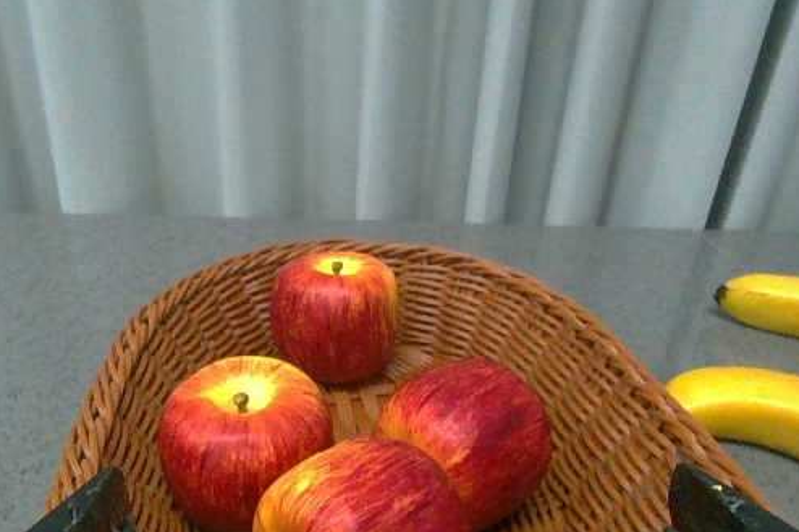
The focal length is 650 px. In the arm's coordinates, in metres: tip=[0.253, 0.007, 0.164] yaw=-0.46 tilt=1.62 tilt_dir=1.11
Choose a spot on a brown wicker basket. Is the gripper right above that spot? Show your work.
Brown wicker basket: at (120, 377)
Where the gripper would land: below the image
Error right in the image ≈ -0.096 m
Error up in the image ≈ 0.159 m
Image right, in the arm's axes = (cos(yaw), sin(yaw)) = (cos(-0.46), sin(-0.46)) = (0.896, -0.444)
Image up, in the arm's axes = (-sin(yaw), cos(yaw)) = (0.444, 0.896)
Move = error right · image right + error up · image up = -0.096 · (0.896, -0.444) + 0.159 · (0.444, 0.896) = (-0.015, 0.185) m
New position = tip + move = (0.253, 0.007) + (-0.015, 0.185) = (0.238, 0.192) m
Distance to move = √((-0.015)² + 0.185²) = 0.186 m
Lined up (within 0.02 m)? 0.186 ≥ 0.02, so no
